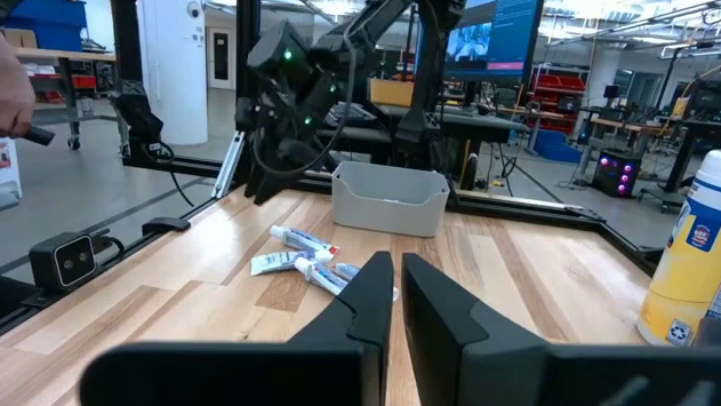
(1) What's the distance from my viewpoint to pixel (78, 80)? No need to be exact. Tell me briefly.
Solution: The depth is 3.5 m.
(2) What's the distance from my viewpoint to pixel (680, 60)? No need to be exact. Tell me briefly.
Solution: The depth is 4.4 m.
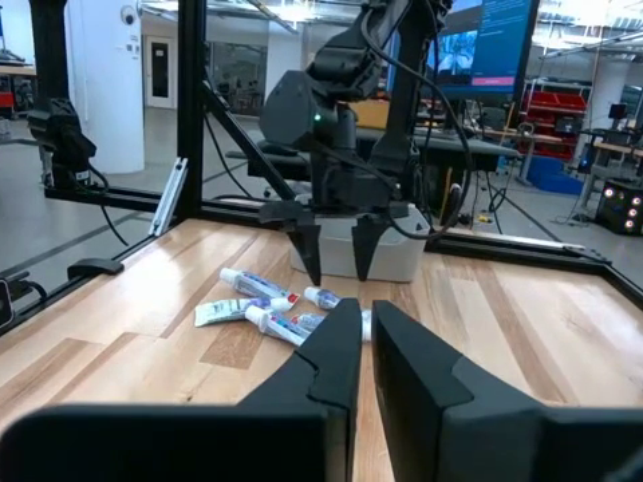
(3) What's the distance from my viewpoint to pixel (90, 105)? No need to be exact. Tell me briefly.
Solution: The depth is 3.4 m.
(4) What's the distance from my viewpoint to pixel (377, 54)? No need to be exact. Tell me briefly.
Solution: The depth is 0.5 m.
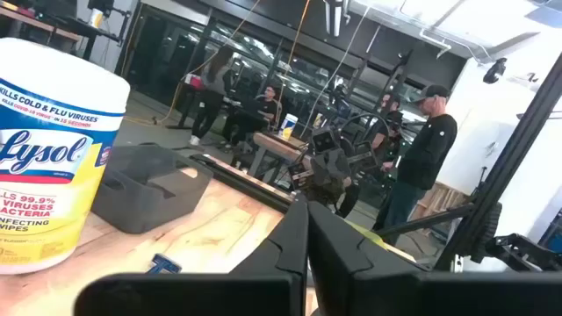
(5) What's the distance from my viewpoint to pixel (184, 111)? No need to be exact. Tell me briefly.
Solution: The depth is 4.2 m.
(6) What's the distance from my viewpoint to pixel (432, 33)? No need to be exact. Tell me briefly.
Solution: The depth is 3.7 m.
